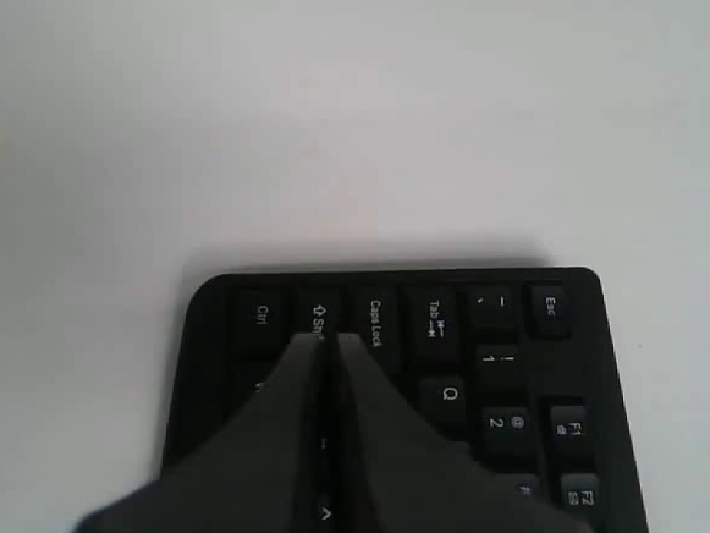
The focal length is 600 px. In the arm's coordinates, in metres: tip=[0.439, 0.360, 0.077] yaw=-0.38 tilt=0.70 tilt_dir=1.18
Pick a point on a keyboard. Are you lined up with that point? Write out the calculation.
Keyboard: at (499, 353)
Spot straight below the gripper: (315, 427)
Gap right in the image: about 0.058 m
Gap up in the image: about 0.022 m
Image right, in the arm's axes = (cos(yaw), sin(yaw)) = (cos(-0.38), sin(-0.38)) = (0.929, -0.371)
Image up, in the arm's axes = (-sin(yaw), cos(yaw)) = (0.371, 0.929)
Move = gap right * image right + gap up * image up = 0.058 * (0.929, -0.371) + 0.022 * (0.371, 0.929) = (0.062, -0.001) m
Target = tip + move = (0.439, 0.360) + (0.062, -0.001) = (0.501, 0.359) m
Length of the move = sqrt(0.062^2 + (-0.001)^2) = 0.062 m
Lined up (within 0.02 m)? 0.062 >= 0.02, so no
